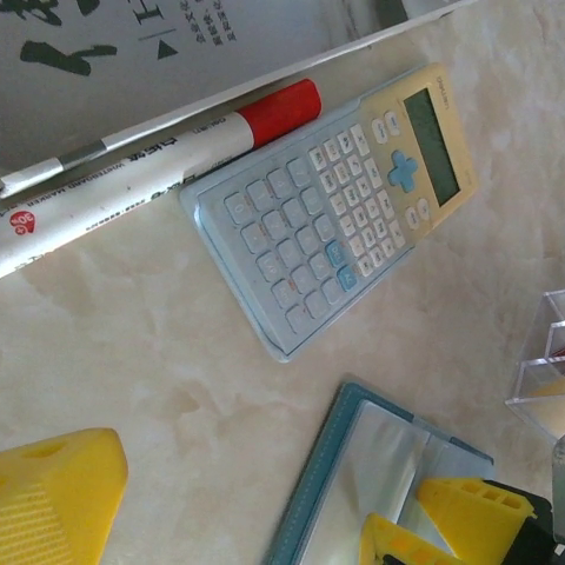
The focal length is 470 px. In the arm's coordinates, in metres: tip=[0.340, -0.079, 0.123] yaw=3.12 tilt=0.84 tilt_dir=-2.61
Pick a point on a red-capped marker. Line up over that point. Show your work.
Red-capped marker: at (148, 152)
Spot straight below the gripper: (154, 366)
Error right in the picture ≈ -0.006 m
Error up in the picture ≈ 0.077 m
Picture right, in the arm's axes = (cos(yaw), sin(yaw)) = (cos(3.12), sin(3.12)) = (-1.000, 0.022)
Picture up, in the arm's axes = (-sin(yaw), cos(yaw)) = (-0.022, -1.000)
Move = error right * picture right + error up * picture up = -0.006 * (-1.000, 0.022) + 0.077 * (-0.022, -1.000) = (0.004, -0.077) m
Target = tip + move = (0.340, -0.079) + (0.004, -0.077) = (0.344, -0.156) m
Length of the move = sqrt(0.004^2 + (-0.077)^2) = 0.077 m
Lined up before the move (within 0.02 m)? 0.077 >= 0.02, so no
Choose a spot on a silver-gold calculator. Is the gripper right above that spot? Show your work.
Silver-gold calculator: at (336, 211)
Spot straight below the gripper: (154, 366)
Error right in the picture ≈ 0.073 m
Error up in the picture ≈ 0.063 m
Picture right, in the arm's axes = (cos(yaw), sin(yaw)) = (cos(3.12), sin(3.12)) = (-1.000, 0.022)
Picture up, in the arm's axes = (-sin(yaw), cos(yaw)) = (-0.022, -1.000)
Move = error right * picture right + error up * picture up = 0.073 * (-1.000, 0.022) + 0.063 * (-0.022, -1.000) = (-0.074, -0.061) m
Target = tip + move = (0.340, -0.079) + (-0.074, -0.061) = (0.266, -0.140) m
Length of the move = sqrt((-0.074)^2 + (-0.061)^2) = 0.096 m
Lined up (within 0.02 m)? 0.096 >= 0.02, so no
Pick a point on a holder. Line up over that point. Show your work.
Holder: at (323, 472)
Spot straight below the gripper: (154, 366)
Error right in the picture ≈ 0.076 m
Error up in the picture ≈ -0.062 m
Picture right, in the arm's axes = (cos(yaw), sin(yaw)) = (cos(3.12), sin(3.12)) = (-1.000, 0.022)
Picture up, in the arm's axes = (-sin(yaw), cos(yaw)) = (-0.022, -1.000)
Move = error right * picture right + error up * picture up = 0.076 * (-1.000, 0.022) + (-0.062) * (-0.022, -1.000) = (-0.075, 0.064) m
Target = tip + move = (0.340, -0.079) + (-0.075, 0.064) = (0.265, -0.015) m
Length of the move = sqrt((-0.075)^2 + 0.064^2) = 0.099 m
Lined up before the move (within 0.02 m)? 0.099 >= 0.02, so no
